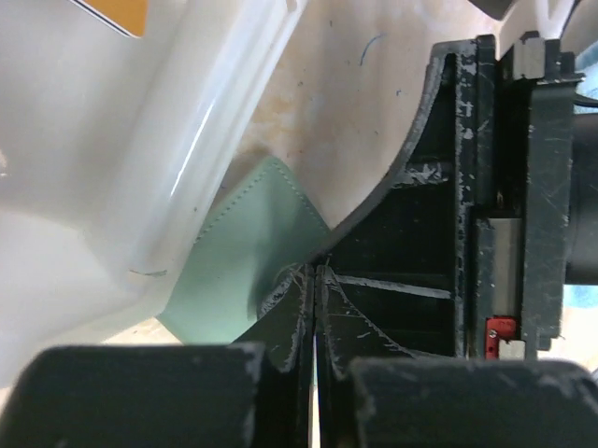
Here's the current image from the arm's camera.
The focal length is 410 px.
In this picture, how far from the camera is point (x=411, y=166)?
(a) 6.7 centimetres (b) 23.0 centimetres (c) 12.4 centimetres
c
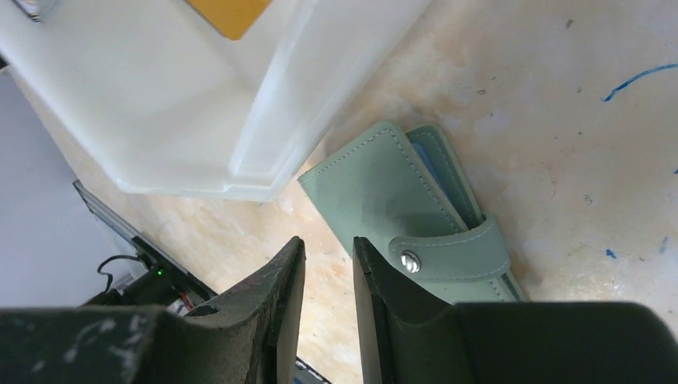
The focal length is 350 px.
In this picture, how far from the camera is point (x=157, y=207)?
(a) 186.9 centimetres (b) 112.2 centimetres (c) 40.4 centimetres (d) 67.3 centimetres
c
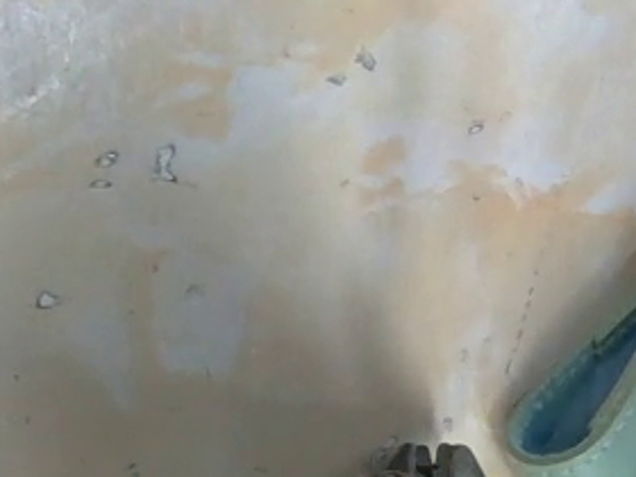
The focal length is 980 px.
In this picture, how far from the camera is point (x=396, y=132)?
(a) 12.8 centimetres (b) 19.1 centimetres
a
